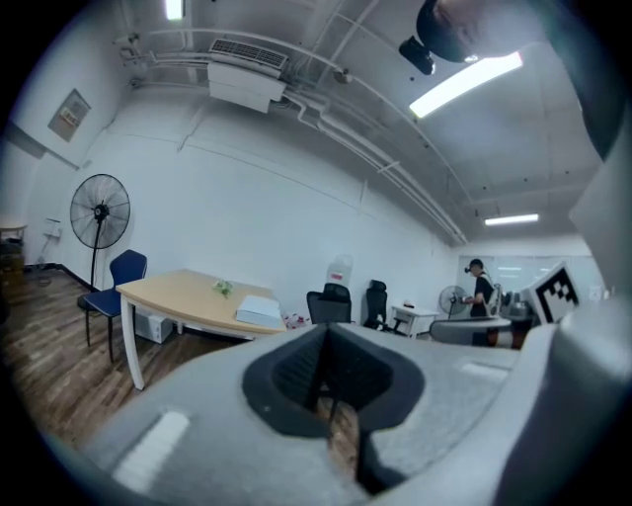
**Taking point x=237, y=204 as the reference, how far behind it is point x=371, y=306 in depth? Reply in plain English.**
Point x=371, y=306 is farther from the camera than point x=237, y=204 by 0.55 meters.

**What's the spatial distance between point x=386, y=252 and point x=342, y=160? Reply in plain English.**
The segment joining point x=386, y=252 and point x=342, y=160 has a length of 1.65 meters.

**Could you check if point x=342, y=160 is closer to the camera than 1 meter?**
no

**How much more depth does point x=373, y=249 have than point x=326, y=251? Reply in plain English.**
Relative to point x=326, y=251, point x=373, y=249 is further back by 0.36 meters.

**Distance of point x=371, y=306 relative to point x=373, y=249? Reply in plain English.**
The distance of point x=373, y=249 from point x=371, y=306 is about 0.88 meters.

